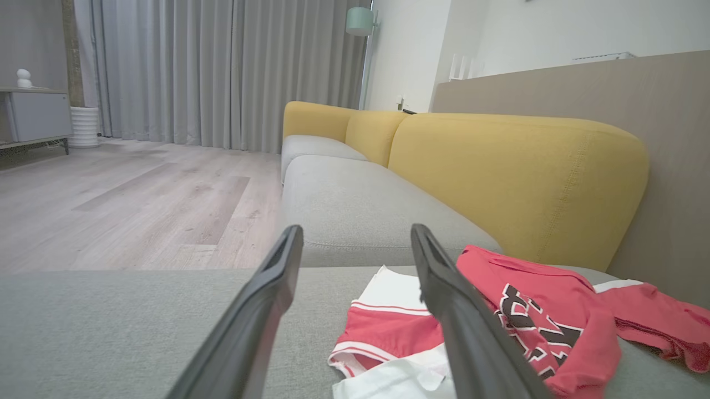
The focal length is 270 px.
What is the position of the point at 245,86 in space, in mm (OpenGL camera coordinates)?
(-1289, 1474, -3141)

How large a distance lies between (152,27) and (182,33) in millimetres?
293

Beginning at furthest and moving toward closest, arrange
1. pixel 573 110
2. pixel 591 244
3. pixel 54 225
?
pixel 54 225, pixel 573 110, pixel 591 244

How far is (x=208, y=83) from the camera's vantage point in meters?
3.036

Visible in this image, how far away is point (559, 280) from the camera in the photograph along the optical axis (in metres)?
0.343

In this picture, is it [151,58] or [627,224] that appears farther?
[151,58]

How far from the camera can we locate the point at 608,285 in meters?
0.393

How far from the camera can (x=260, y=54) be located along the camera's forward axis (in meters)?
3.069

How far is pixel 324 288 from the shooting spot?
1.130ft

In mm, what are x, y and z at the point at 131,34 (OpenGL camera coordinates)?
(-2347, 1868, -2701)

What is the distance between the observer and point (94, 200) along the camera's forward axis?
53.19 inches

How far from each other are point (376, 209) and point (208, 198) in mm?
1292

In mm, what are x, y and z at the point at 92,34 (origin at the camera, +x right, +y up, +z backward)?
(-2700, 1827, -2593)

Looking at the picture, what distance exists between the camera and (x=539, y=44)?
132.3cm

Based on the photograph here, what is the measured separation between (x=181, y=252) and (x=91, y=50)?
10.377 ft

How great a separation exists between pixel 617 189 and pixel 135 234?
5.396 feet

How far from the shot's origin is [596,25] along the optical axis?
105.3 cm

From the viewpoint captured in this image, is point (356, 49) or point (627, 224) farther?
point (356, 49)

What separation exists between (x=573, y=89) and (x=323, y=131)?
6.946 ft

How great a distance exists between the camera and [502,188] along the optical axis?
79.5 cm

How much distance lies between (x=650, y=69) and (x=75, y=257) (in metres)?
1.907

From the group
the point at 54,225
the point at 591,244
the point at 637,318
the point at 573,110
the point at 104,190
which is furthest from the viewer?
the point at 104,190

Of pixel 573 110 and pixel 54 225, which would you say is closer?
pixel 573 110
